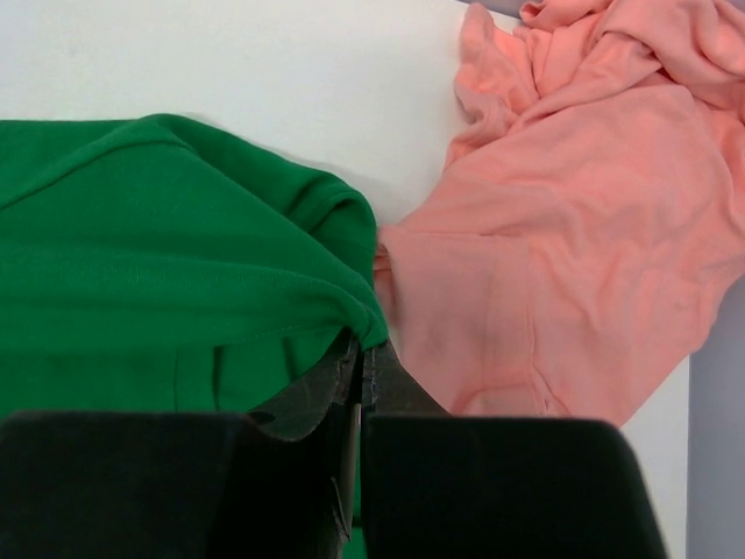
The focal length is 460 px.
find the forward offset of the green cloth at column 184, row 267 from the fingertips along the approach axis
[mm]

That'd be 43 millimetres.

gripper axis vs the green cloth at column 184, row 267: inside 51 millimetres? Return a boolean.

False

